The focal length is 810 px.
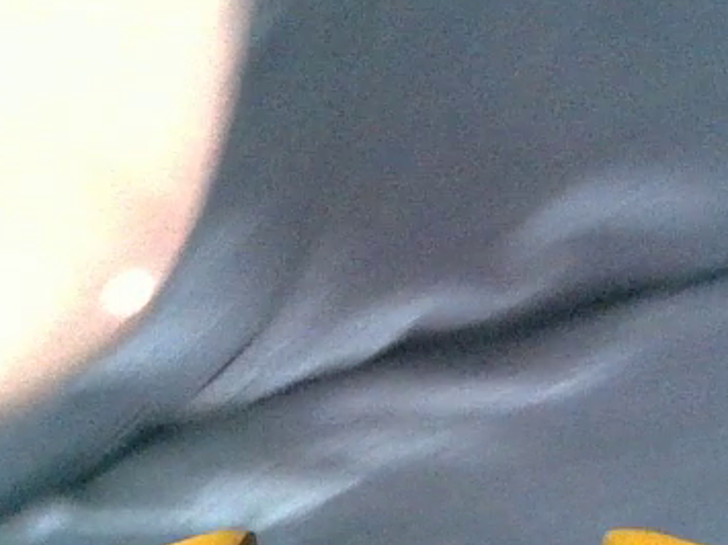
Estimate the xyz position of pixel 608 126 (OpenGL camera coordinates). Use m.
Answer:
(0.044, 0.026, -0.143)

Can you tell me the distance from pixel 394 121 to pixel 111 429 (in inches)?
3.46

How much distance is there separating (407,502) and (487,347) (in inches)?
1.58

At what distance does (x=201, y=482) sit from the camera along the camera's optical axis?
175 millimetres

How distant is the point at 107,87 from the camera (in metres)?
0.15

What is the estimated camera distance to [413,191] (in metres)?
0.15

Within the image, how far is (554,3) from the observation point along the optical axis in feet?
0.45

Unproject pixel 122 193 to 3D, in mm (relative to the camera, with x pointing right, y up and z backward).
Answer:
(-46, 15, -156)

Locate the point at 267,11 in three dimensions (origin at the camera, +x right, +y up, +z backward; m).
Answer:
(-0.017, 0.046, -0.142)

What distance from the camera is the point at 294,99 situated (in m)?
0.15

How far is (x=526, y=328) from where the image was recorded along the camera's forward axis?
156 millimetres

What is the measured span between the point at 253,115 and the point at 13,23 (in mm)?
45

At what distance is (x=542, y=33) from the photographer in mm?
139

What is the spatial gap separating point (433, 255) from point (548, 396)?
0.04 meters

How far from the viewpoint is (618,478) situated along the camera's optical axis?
0.542 ft

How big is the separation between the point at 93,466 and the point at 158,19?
0.310 ft

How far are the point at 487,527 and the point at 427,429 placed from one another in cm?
2.7

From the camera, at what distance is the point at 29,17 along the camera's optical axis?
146mm
